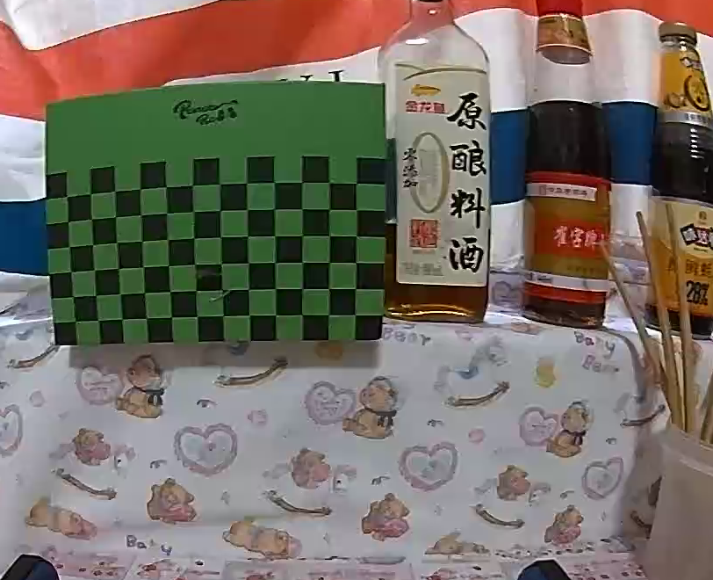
Operator: Q: distance between the spot at (655, 426) and the spot at (29, 153)?
A: 457 mm
B: 923 mm
C: 226 mm
Robot: A
Operator: depth of the spot at (24, 219)
A: 962 mm
B: 173 mm
C: 543 mm
D: 306 mm
Robot: D
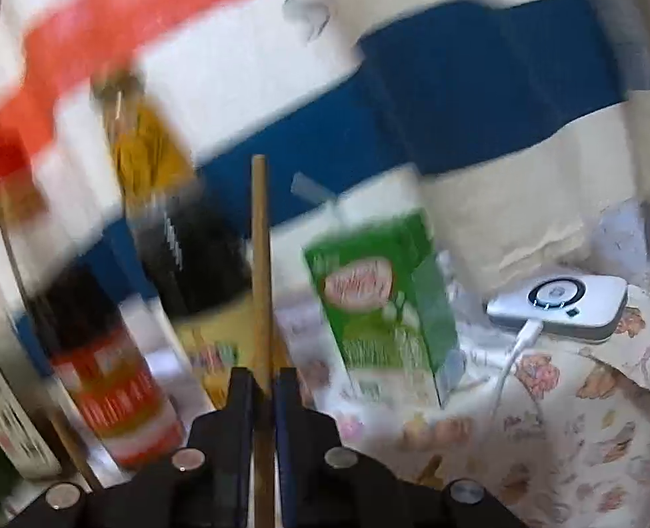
Operator: Q: distance between the spot at (369, 145) and the spot at (231, 513)?
A: 212 mm
B: 430 mm
Robot: A
Operator: depth of the spot at (369, 145)
A: 493 mm
B: 236 mm
C: 113 mm
D: 54 mm
Robot: B
